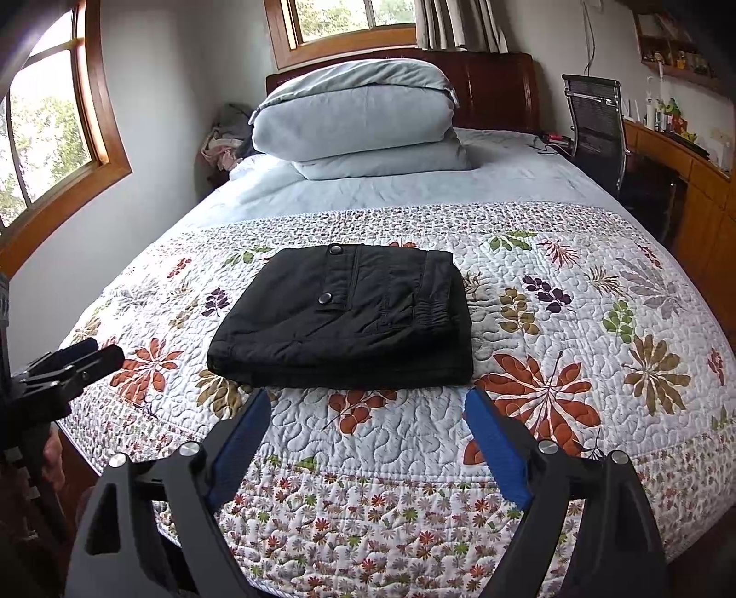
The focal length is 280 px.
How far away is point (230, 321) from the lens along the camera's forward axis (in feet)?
1.118

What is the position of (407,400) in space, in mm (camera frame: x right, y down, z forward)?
(46, 100, 306)

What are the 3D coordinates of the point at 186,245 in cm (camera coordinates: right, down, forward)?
(-59.4, -22.0, 77.0)

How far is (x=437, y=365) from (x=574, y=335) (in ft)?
0.725

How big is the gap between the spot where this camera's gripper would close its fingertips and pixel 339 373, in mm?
174

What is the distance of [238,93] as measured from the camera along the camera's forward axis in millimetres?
1532

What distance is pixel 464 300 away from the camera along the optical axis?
0.328 meters

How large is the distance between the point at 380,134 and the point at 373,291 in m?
0.730

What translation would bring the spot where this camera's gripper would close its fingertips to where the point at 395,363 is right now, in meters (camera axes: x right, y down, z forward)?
(0.028, 0.016, 0.156)

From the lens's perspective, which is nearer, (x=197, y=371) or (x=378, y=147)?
(x=197, y=371)

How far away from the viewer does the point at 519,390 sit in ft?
0.924

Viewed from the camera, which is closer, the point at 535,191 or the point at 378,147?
the point at 535,191

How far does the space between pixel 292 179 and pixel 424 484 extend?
1123 mm

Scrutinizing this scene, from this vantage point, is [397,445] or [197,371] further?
[197,371]

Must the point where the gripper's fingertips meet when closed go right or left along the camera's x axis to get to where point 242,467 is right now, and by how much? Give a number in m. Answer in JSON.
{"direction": "left", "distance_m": 0.043}

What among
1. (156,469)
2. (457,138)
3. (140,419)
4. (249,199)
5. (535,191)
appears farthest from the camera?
(249,199)

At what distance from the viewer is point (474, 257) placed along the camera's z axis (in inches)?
19.16

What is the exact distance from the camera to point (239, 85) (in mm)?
1488

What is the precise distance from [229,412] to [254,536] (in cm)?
16.6

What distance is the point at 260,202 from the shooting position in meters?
0.932

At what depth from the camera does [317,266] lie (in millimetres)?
390

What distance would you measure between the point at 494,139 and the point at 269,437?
1.616m

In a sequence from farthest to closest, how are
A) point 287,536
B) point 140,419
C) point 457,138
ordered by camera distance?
point 457,138, point 140,419, point 287,536

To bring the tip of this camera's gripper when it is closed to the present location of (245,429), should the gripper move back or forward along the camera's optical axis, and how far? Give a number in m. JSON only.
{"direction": "back", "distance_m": 0.043}

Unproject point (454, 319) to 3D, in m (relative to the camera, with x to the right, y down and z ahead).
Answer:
(0.094, 0.007, 0.295)

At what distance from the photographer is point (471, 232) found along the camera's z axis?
0.556 metres

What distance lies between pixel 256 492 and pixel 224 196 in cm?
118.6
